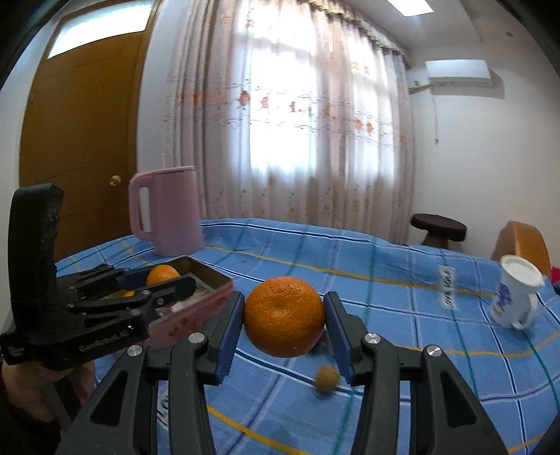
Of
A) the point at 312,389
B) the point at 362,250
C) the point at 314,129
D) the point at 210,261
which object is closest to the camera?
the point at 312,389

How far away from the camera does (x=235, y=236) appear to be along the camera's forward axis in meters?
0.53

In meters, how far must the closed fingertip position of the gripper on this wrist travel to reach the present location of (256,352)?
0.14

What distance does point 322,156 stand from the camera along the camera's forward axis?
4.528 ft

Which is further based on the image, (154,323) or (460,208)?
(460,208)

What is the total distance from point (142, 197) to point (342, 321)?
1.22m

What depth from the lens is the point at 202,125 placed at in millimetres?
965

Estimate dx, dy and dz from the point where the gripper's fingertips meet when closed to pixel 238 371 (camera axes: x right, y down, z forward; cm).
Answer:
(-4.7, 10.2, 6.5)

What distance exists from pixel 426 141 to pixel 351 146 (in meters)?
1.21

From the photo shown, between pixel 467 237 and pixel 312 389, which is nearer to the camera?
pixel 312 389

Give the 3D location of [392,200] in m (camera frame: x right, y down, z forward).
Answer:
(1.099, -0.408, 1.930)

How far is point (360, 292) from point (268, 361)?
0.20 meters

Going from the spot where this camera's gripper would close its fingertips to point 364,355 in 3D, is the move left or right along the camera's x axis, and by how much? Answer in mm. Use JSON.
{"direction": "right", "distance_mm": 30}

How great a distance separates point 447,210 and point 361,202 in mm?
1149

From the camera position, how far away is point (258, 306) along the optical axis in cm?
10.7

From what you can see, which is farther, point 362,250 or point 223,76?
point 223,76

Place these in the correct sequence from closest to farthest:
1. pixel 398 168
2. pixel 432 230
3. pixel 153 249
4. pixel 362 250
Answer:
pixel 362 250 < pixel 153 249 < pixel 432 230 < pixel 398 168

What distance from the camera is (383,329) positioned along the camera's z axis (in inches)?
9.83

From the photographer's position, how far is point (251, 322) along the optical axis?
104mm

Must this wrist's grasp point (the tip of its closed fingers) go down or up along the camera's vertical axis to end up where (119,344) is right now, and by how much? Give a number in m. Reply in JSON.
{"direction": "down", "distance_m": 0.021}

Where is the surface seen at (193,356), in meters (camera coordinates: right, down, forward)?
(-0.032, 0.042, 0.065)

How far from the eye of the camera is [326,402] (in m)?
0.16

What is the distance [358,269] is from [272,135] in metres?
1.09

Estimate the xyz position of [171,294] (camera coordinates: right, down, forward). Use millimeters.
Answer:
(-82, 39, 140)

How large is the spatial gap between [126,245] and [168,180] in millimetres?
227

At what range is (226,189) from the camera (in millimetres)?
1129

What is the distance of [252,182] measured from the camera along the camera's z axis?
1201 mm
